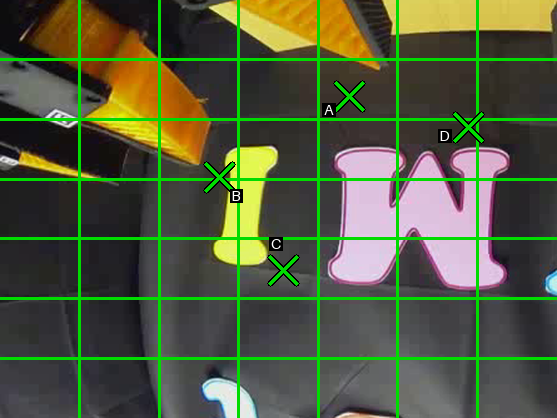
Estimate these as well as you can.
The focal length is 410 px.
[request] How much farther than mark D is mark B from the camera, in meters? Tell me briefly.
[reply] by 0.318 m
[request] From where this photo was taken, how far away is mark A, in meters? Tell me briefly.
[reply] Approximately 0.823 m.
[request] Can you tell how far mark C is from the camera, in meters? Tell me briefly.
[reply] That's 0.901 m.
